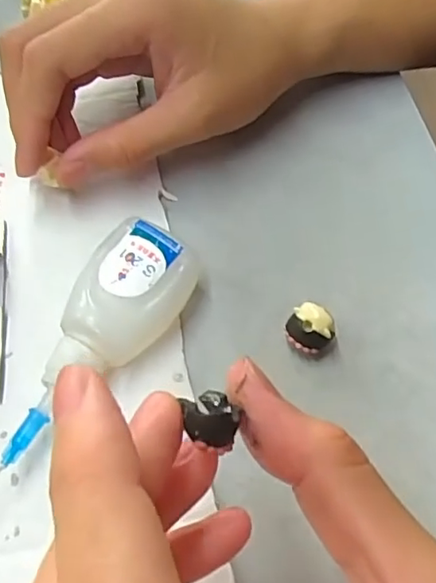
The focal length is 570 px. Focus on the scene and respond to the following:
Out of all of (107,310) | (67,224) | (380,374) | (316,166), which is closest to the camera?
(107,310)

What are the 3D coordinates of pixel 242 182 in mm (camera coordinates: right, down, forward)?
(11, -48, 251)

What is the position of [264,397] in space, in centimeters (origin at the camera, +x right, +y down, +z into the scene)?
(1.0, 2.2, 12.4)

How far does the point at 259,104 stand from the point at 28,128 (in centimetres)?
9.6

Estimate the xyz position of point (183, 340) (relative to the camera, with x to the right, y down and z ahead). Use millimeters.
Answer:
(-13, 18, 208)

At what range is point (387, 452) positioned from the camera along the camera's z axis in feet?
0.633

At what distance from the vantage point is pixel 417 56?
11.26 inches

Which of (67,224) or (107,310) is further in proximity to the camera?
(67,224)

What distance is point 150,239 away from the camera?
19.9 centimetres

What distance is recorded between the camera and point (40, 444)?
0.599 feet

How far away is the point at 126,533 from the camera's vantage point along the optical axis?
0.076m

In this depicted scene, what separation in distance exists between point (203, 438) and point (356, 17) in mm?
216

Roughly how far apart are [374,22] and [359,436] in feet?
0.608

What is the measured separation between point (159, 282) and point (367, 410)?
83 mm

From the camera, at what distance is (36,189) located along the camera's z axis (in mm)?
235

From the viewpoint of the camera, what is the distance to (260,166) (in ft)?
0.844

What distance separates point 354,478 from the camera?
11.8 cm

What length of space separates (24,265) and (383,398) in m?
0.141

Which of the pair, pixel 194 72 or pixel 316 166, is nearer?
pixel 194 72

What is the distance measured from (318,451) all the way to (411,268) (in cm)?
13.5

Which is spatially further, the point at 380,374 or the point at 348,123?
the point at 348,123

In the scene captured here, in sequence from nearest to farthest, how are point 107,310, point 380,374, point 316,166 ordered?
point 107,310 < point 380,374 < point 316,166

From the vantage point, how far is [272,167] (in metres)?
0.257
